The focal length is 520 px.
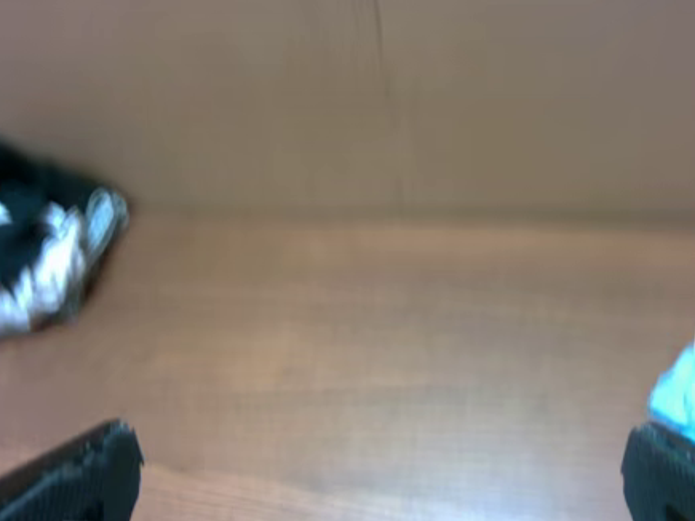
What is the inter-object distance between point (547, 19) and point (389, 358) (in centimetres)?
37.2

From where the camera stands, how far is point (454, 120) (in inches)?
22.74

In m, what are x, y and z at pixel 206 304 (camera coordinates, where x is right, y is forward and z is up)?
(-0.175, 0.664, -0.055)

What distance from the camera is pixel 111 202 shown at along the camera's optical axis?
2.517ft

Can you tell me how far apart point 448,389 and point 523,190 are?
27.4 centimetres

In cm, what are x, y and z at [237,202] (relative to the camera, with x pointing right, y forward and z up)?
(-15.9, 76.7, 8.5)

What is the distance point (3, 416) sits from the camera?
599 millimetres

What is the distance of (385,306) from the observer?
0.616m

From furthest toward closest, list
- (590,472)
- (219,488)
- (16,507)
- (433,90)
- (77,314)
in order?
(77,314) → (433,90) → (219,488) → (590,472) → (16,507)

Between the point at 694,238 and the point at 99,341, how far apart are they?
73.8 centimetres

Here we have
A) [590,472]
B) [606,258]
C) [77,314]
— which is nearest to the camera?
[590,472]

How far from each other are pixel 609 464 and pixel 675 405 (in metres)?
0.082

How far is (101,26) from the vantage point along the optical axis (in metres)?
0.574

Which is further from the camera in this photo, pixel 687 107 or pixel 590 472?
pixel 687 107

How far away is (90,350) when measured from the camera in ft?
2.114

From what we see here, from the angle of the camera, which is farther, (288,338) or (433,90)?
(288,338)

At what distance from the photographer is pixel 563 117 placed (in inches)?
21.46

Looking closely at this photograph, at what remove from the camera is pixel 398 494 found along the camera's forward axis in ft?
1.529

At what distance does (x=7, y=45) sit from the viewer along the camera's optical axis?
0.626 m

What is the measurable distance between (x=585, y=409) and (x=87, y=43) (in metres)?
0.660

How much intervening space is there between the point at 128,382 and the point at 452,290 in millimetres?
388

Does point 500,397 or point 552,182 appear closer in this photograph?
point 500,397

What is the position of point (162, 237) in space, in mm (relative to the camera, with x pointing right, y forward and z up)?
(-268, 772, 34)
